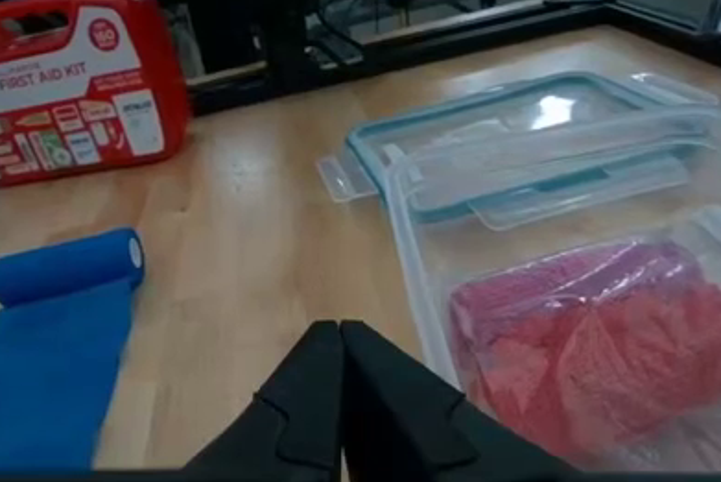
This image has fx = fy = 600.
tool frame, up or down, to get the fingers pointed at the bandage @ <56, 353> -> down
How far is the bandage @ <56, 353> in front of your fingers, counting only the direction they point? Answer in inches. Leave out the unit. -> 8.9
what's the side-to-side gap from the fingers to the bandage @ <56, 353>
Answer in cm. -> 15.1 left
